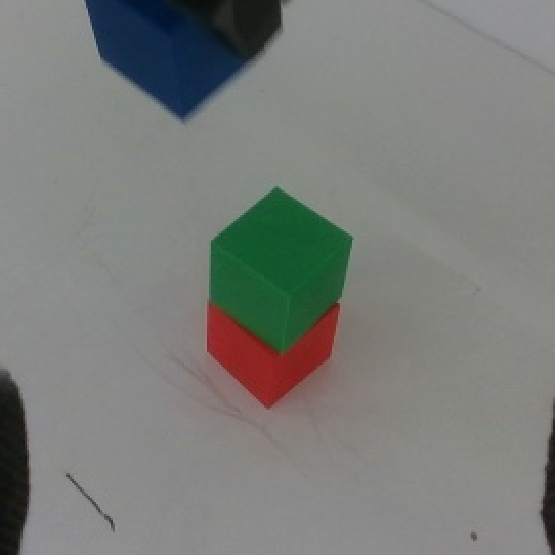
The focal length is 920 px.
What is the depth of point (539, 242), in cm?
58.8
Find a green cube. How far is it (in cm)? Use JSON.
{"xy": [281, 250], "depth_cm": 43.9}
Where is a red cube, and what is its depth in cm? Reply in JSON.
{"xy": [265, 369], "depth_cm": 48.2}
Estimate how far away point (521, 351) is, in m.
0.54
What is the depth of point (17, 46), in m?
0.69
